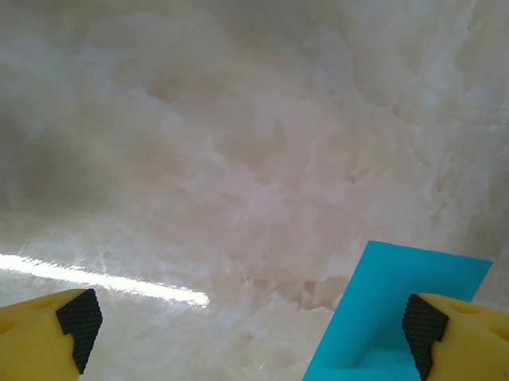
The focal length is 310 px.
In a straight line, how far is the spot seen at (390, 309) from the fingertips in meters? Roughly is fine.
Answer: 0.20 meters
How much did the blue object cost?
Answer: Can't tell from the photo.
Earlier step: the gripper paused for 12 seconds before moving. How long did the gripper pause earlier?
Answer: It paused for 12 seconds.
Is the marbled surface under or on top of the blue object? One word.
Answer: Under
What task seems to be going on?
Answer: An open gripper seems to be approaching something, perhaps to pick it up, though the exact task isn't clear.
